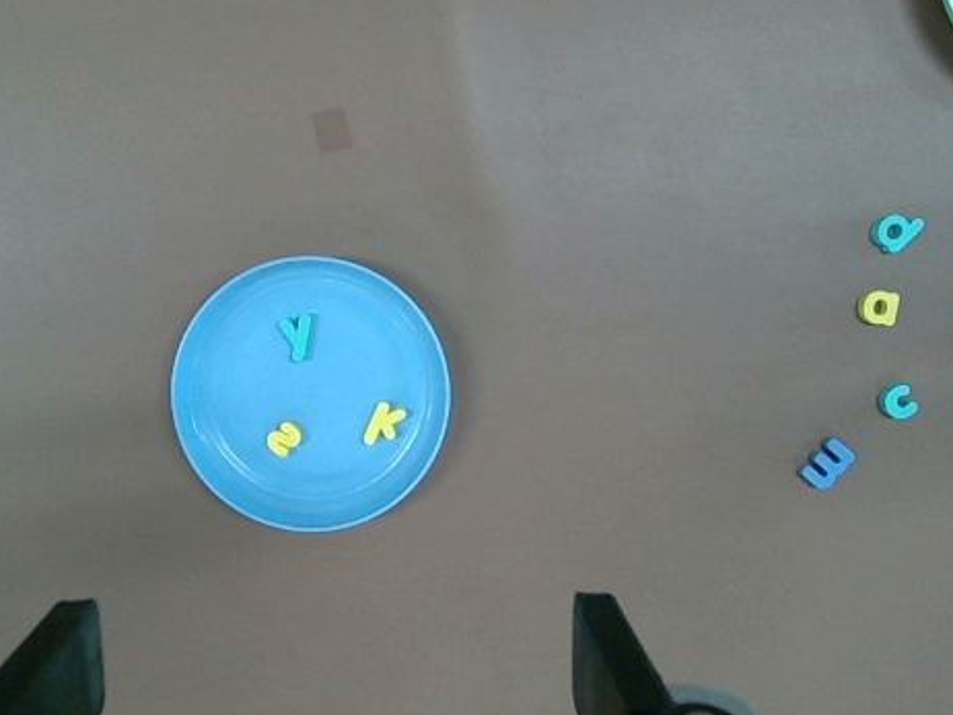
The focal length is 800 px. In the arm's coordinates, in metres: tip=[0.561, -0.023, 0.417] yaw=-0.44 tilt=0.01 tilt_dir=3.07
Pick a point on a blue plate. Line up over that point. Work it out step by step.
Blue plate: pixel (313, 477)
Spot straight below the gripper: (386, 341)
Error right in the picture: about -0.055 m
Error up in the picture: about -0.099 m
Picture right, in the arm's axes = (cos(yaw), sin(yaw)) = (cos(-0.44), sin(-0.44)) = (0.905, -0.426)
Picture up, in the arm's axes = (-sin(yaw), cos(yaw)) = (0.426, 0.905)
Move = error right * picture right + error up * picture up = -0.055 * (0.905, -0.426) + (-0.099) * (0.426, 0.905) = (-0.092, -0.066) m
Goal = tip + move = (0.561, -0.023) + (-0.092, -0.066) = (0.469, -0.089) m
Distance to move = sqrt((-0.092)^2 + (-0.066)^2) = 0.113 m
Already lined up (within 0.02 m)? 0.113 >= 0.02, so no
